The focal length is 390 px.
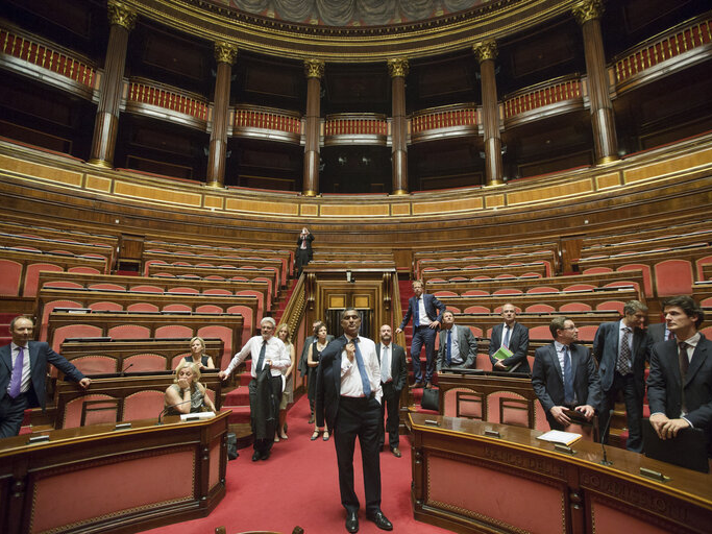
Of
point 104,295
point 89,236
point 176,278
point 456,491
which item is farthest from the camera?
point 89,236

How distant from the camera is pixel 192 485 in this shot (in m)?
2.23

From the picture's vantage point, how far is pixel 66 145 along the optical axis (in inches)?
353

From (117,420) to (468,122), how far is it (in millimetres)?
9192

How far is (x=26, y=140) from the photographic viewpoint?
8.41 m

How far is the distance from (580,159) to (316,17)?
7500 mm

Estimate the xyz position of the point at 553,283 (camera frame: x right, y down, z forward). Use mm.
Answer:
(2431, 199, 4682)

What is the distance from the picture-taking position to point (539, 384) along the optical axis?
7.21 feet

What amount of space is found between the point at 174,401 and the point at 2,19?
31.7ft

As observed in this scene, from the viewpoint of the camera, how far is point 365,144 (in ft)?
31.5

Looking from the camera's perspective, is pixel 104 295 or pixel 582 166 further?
pixel 582 166

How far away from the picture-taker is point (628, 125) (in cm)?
855

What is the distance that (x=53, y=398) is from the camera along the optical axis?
303cm

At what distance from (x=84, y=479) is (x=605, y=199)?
7520 mm

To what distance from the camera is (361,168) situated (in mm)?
10961

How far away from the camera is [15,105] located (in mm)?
8225

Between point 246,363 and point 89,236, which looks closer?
point 246,363

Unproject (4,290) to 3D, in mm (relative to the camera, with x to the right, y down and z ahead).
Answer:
(-3679, 246, 4143)

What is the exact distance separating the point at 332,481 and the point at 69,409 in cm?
177

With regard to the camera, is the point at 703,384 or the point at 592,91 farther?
the point at 592,91

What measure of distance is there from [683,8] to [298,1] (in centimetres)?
853

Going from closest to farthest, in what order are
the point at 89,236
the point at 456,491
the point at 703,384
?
the point at 703,384, the point at 456,491, the point at 89,236

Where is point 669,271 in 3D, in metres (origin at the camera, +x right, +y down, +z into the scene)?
(3.43, 0.05, 4.11)
